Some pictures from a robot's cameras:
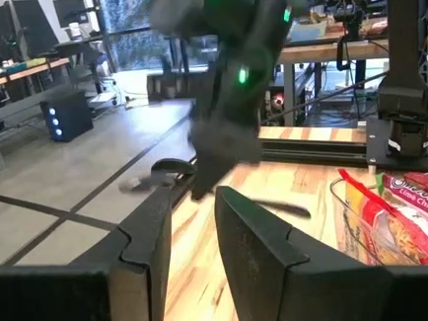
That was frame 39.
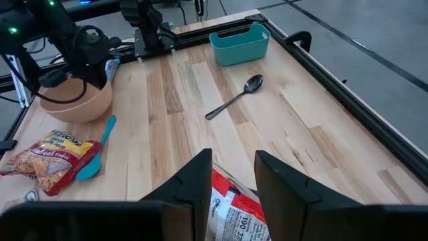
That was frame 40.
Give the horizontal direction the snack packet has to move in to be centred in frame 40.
Right

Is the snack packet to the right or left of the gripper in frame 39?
Right

